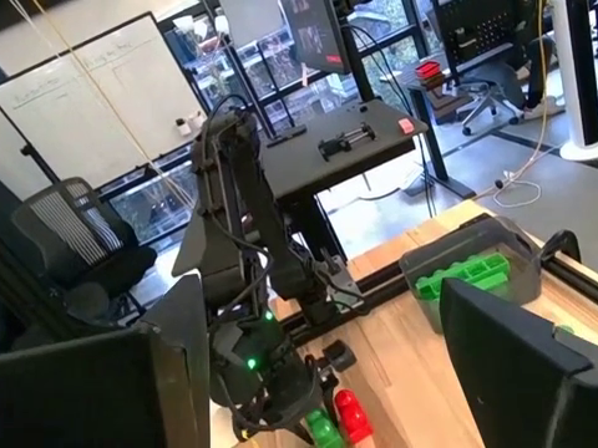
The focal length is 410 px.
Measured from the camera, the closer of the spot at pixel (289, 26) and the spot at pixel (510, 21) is the spot at pixel (289, 26).
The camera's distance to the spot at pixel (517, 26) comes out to 2.07 m.
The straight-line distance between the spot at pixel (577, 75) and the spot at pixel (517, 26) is 0.45 m.
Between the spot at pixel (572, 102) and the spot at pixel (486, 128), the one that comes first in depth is the spot at pixel (572, 102).
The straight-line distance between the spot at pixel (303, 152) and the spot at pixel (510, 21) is 1.64 m.
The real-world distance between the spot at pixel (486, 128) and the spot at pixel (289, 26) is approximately 2.43 m.
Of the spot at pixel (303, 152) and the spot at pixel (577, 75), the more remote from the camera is the spot at pixel (577, 75).
